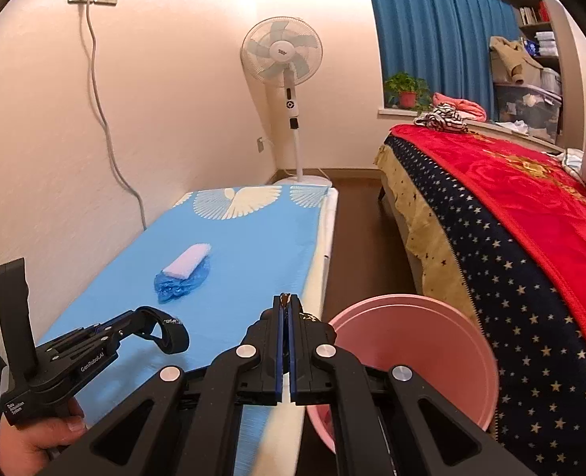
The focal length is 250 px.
The camera sees the standing fan seen at (284, 63) at a depth of 42.2 in.
The distance from the camera to the strap seen at (173, 334) is 7.9 in.
The range from the camera to the pink bucket seen at (411, 357) is 13.2 in.
The distance from the camera to the spot at pixel (304, 255) is 16.0 in.
From the lens, the spot at pixel (74, 256) is about 13.8 in away.
Seen from the camera, the spot at pixel (125, 319) lies at a depth of 7.2 in.
